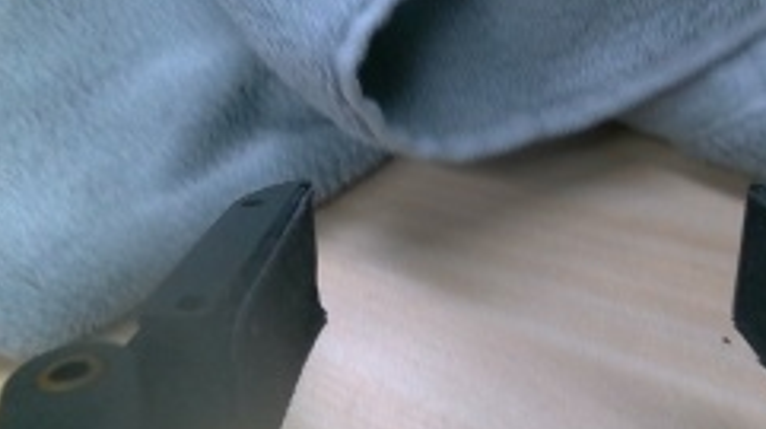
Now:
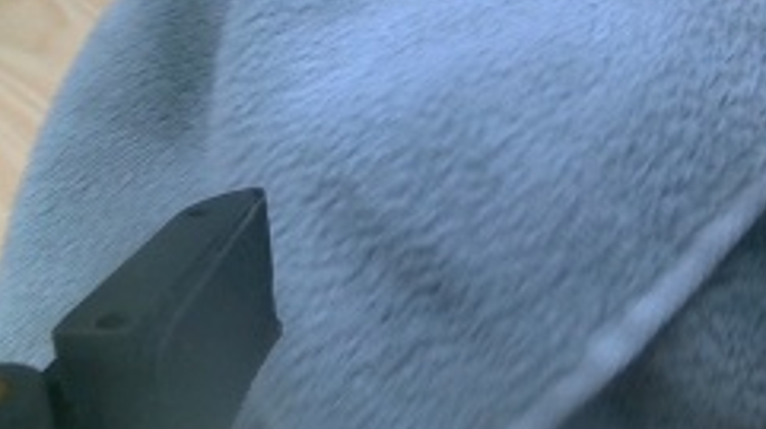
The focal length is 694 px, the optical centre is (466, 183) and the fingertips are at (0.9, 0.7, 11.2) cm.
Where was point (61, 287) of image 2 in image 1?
[33, 71]
